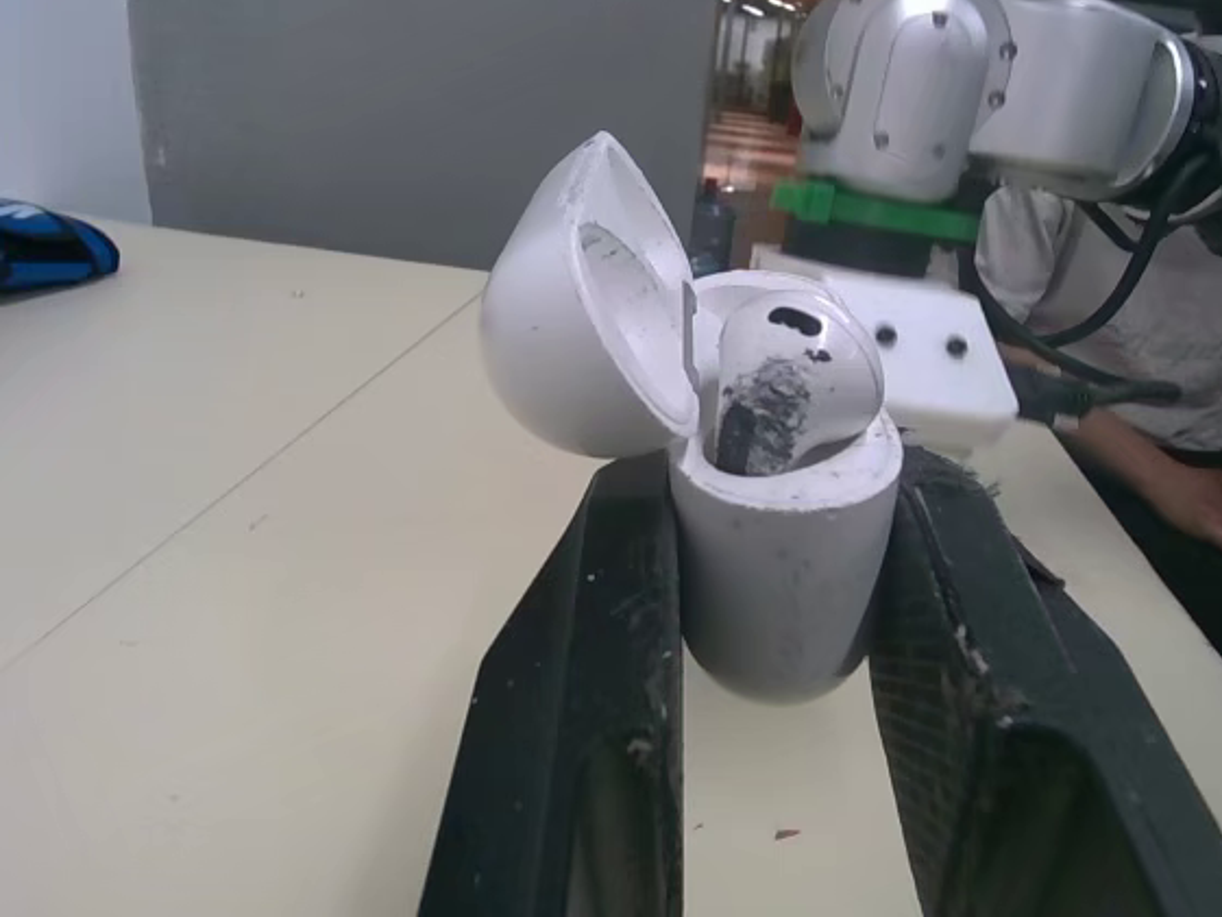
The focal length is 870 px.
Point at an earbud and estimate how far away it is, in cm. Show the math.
Location: (800, 367)
Endpoints: (800, 292), (800, 462)
Span in the image = 462 - 292 = 170 px
True span ≈ 1.5 cm
Depth = focal length · true span / span in the image = 870 · 1.5 / 170 = 7.7 cm
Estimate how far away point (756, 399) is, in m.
0.073
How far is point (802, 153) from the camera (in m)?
0.275
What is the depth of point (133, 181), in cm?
82.5
